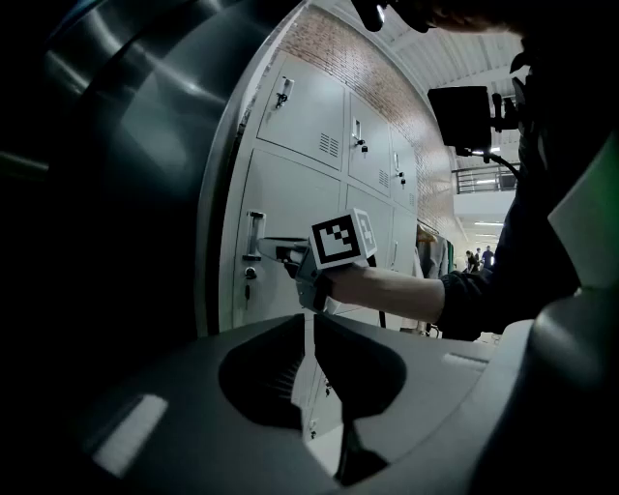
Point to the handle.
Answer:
[254,238]

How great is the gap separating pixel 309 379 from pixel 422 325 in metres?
1.077

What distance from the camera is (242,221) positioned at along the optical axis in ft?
0.961

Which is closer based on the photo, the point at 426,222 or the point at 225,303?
the point at 225,303

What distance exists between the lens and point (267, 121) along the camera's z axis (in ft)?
0.959

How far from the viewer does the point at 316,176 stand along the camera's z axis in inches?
14.82

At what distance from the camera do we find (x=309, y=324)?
1.308 ft

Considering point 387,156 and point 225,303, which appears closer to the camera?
point 225,303

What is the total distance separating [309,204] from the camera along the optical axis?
0.371 m

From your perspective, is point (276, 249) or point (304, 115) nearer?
point (276, 249)

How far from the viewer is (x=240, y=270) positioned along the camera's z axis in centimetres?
29.7

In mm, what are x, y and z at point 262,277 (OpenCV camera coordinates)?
(-110, 74, 324)

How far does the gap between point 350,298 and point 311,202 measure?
10.19 inches

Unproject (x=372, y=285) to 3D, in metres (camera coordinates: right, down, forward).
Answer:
(0.092, 0.059, 0.202)

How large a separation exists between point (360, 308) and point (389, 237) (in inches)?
12.41

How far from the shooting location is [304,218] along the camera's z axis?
0.366 metres

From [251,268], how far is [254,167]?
227mm

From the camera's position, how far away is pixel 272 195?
321 millimetres
